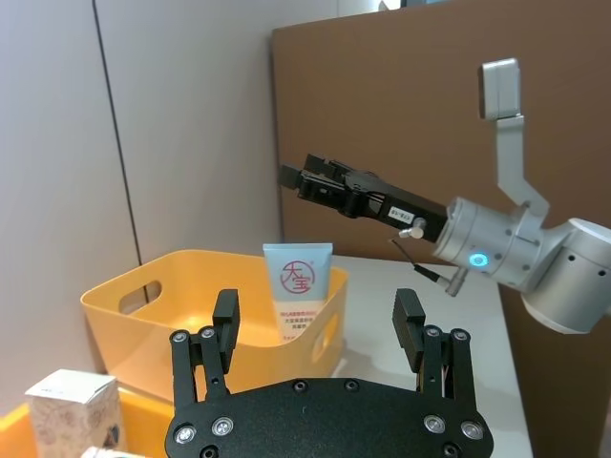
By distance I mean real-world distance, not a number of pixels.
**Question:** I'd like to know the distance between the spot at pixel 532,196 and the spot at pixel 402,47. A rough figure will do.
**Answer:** 51 centimetres

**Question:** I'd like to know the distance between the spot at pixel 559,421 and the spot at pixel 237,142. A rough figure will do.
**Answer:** 85 centimetres

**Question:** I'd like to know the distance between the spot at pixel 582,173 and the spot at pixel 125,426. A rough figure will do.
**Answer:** 76 centimetres

